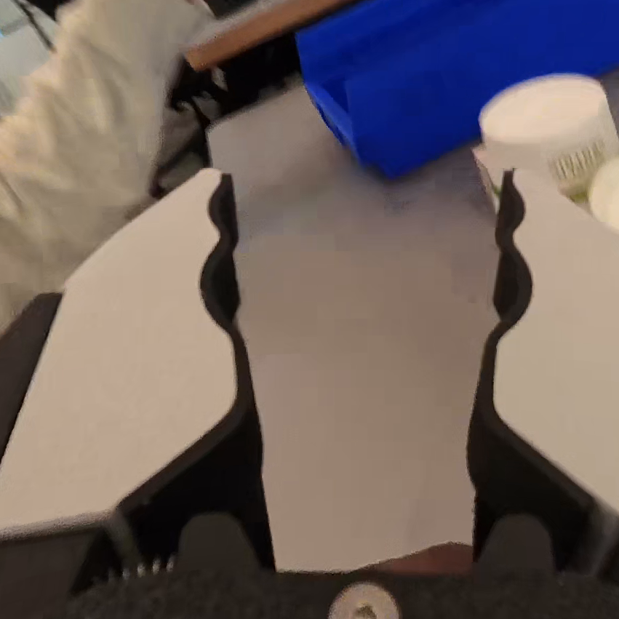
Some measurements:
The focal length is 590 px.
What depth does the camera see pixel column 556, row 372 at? 7.6 centimetres
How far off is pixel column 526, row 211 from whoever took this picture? 10.5 centimetres
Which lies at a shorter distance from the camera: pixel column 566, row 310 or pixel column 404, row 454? pixel column 566, row 310
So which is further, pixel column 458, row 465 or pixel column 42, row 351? pixel column 458, row 465
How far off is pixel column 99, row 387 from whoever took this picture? 8.0 centimetres
